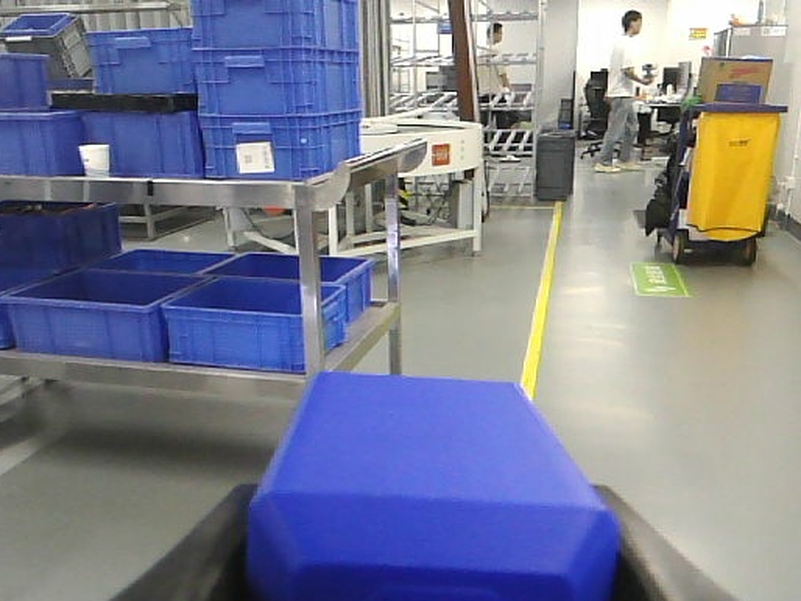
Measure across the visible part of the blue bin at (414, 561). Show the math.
True size ≈ 4.4 cm
Edge pixels: (247, 559), (614, 565)
Size in pixels = sqrt((614 - 247)^2 + (565 - 559)^2) = 367 px
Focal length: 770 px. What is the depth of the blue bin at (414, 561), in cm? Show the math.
Depth = focal length * true size / size in pixels = 770 * 4.4 / 367 = 9.2 cm
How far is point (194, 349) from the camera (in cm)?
203.7
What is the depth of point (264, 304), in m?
2.278
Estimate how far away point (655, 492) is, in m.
2.166
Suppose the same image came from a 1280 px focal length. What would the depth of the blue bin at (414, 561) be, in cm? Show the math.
Depth = focal length * true size / size in pixels = 1280 * 4.4 / 367 = 15.3 cm
